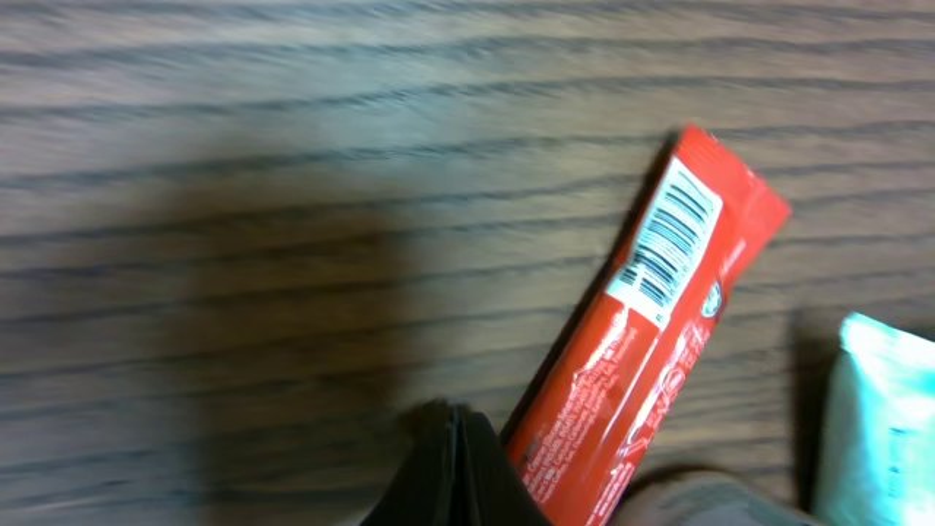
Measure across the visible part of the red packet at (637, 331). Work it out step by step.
True size ≈ 2.6 cm
Endpoints: (591, 304), (691, 364)
Size in the image = √((691 - 591)² + (364 - 304)²) = 117 px
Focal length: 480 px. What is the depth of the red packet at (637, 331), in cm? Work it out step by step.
Depth = focal length × true size / size in the image = 480 × 2.6 / 117 = 10.7 cm
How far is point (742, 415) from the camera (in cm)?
12.0
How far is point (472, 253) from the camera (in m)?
0.096
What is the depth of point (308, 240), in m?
0.087
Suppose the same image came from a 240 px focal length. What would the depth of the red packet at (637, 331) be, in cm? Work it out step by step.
Depth = focal length × true size / size in the image = 240 × 2.6 / 117 = 5.3 cm
